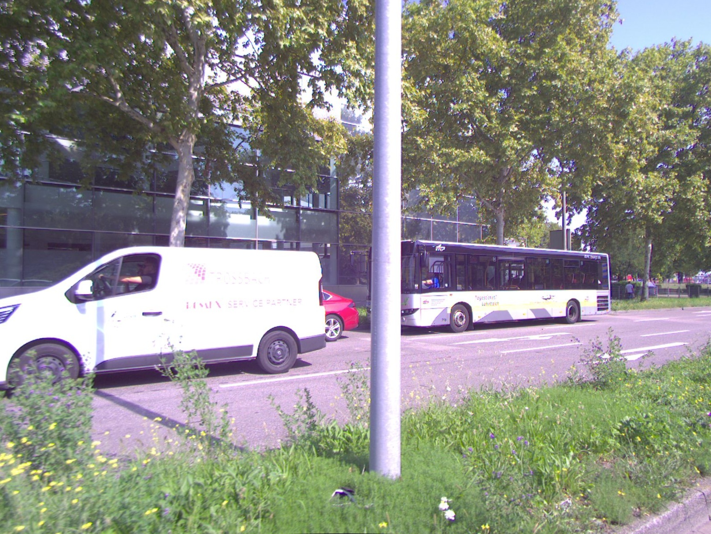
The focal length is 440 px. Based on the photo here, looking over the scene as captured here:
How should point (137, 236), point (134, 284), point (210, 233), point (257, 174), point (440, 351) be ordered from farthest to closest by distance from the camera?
point (210, 233) > point (137, 236) > point (257, 174) > point (440, 351) > point (134, 284)

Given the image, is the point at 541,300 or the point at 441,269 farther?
the point at 541,300

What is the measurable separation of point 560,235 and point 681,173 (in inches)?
437

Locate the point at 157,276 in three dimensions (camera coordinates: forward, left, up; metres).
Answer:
(6.43, 2.95, -0.14)

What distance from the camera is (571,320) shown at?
16.5 meters

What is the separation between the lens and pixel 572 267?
61.5 feet

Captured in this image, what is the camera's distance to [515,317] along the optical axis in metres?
18.1

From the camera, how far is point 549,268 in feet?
64.2

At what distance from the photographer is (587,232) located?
103ft

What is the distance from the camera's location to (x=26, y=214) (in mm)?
18718

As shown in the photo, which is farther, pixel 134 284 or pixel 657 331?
pixel 657 331

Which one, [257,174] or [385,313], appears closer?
[385,313]

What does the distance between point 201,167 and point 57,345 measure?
14.0m

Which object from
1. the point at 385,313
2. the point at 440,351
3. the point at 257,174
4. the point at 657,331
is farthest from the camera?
the point at 257,174

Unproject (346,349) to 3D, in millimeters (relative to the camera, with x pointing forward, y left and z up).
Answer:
(9301, 196, -1692)

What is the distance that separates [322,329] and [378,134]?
17.5ft

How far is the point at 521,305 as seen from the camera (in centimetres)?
1510

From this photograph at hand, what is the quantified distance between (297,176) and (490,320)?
905 centimetres

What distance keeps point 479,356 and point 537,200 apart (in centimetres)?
1609

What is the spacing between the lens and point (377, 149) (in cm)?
250

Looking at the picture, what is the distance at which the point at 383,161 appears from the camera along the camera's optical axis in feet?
8.12

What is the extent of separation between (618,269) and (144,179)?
57.5 meters

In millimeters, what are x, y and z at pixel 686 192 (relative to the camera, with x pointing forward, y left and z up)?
(24754, -18372, 3979)
